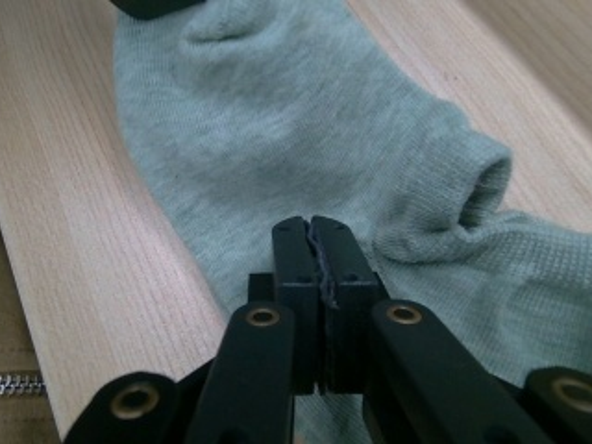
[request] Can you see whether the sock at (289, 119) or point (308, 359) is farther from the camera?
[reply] sock at (289, 119)
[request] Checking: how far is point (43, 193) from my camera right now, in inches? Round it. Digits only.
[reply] 5
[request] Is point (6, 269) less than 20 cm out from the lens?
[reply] yes
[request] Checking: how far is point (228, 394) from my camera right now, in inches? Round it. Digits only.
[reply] 2
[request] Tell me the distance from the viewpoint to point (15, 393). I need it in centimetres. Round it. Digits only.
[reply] 12
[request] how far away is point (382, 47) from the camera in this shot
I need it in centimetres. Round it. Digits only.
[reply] 14
